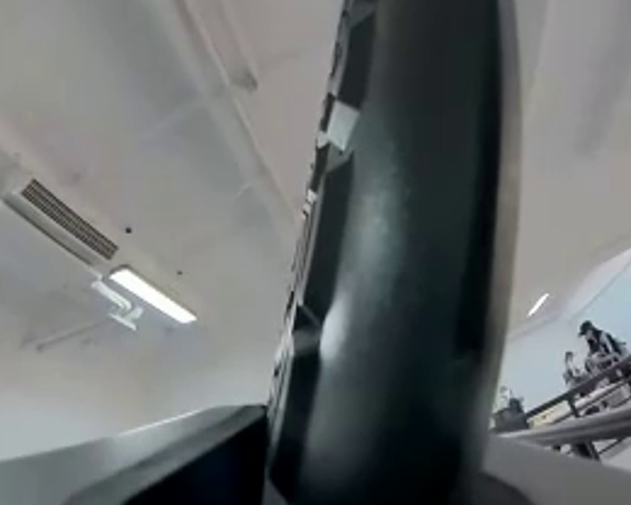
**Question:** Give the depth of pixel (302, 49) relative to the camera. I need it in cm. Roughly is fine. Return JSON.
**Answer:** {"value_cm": 228}

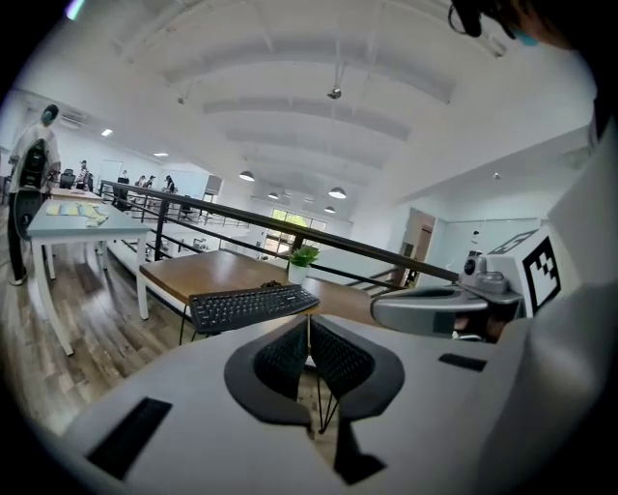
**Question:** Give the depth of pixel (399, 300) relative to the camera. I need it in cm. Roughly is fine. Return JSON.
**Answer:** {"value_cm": 11}

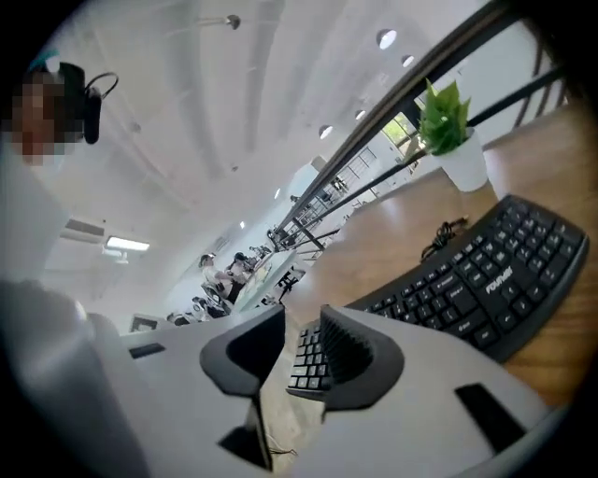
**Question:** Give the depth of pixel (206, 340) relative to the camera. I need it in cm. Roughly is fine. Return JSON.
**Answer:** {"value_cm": 5}

